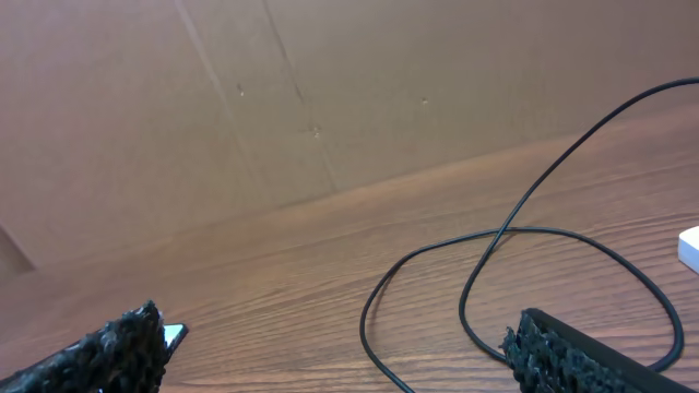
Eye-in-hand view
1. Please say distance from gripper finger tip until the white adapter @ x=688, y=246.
32.7cm.
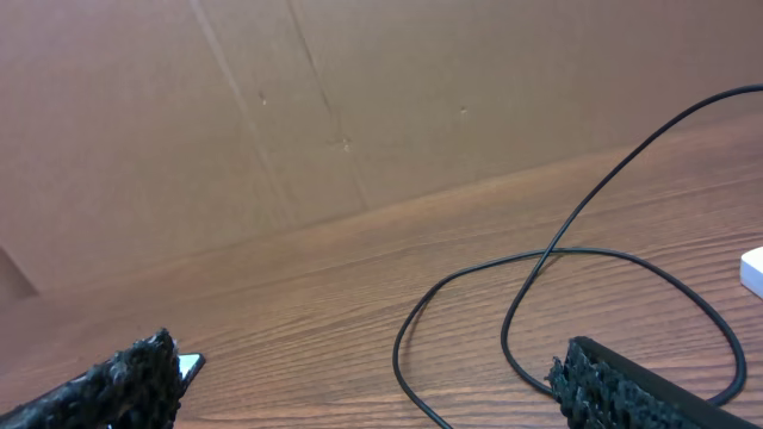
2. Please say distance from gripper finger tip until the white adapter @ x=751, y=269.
32.8cm.
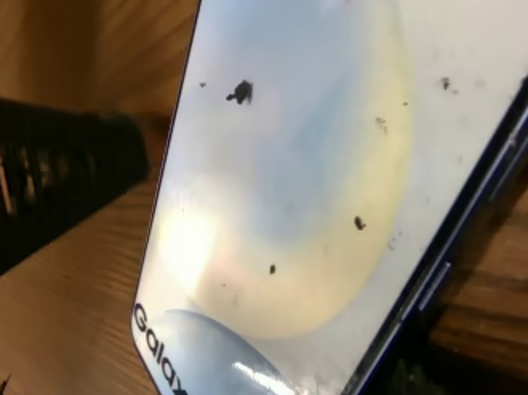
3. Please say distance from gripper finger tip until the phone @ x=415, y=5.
7.1cm.
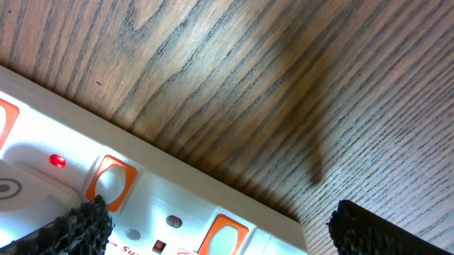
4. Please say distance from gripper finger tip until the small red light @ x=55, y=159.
7.3cm.
